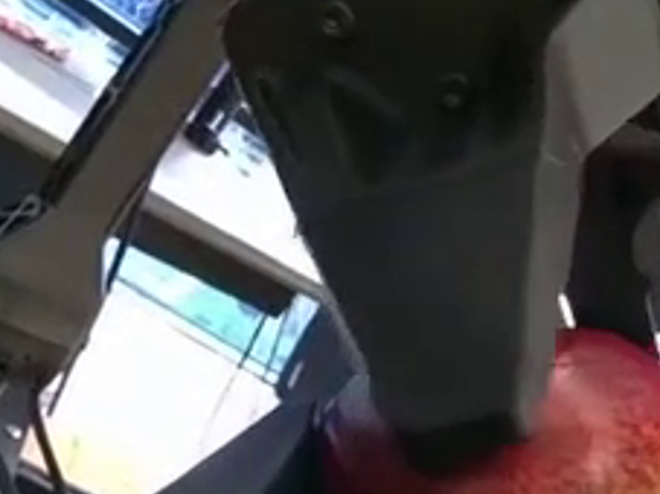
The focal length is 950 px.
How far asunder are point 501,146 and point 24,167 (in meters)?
0.784

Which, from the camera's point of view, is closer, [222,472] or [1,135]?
[222,472]

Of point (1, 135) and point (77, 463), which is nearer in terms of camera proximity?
point (77, 463)

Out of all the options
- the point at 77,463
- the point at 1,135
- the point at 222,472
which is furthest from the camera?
the point at 1,135

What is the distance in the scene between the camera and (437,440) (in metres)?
0.083

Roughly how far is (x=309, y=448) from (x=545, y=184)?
0.036 meters

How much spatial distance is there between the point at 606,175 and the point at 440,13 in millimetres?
51

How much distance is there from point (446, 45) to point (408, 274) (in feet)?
0.139

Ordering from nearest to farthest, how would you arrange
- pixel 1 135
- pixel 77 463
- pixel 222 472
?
pixel 222 472 < pixel 77 463 < pixel 1 135

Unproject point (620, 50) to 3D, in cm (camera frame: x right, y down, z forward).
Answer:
(3.8, -2.6, 12.0)

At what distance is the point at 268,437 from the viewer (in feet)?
0.307

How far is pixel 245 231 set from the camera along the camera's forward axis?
3.441 feet

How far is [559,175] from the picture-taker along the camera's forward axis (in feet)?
0.332

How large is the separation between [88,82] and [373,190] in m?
1.056

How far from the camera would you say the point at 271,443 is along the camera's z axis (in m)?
0.092

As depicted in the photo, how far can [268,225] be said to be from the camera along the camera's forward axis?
3.787ft

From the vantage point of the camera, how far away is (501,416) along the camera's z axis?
7.9 centimetres

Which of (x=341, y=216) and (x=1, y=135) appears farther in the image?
(x=1, y=135)

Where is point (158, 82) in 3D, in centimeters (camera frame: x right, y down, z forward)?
(-8.7, -8.5, 50.4)

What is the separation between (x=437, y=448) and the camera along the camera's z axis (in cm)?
8.3

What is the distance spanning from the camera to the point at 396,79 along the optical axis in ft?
0.405

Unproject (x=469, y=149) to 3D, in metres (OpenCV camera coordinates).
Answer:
(0.016, -0.011, 0.103)

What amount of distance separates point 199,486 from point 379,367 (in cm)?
1.9
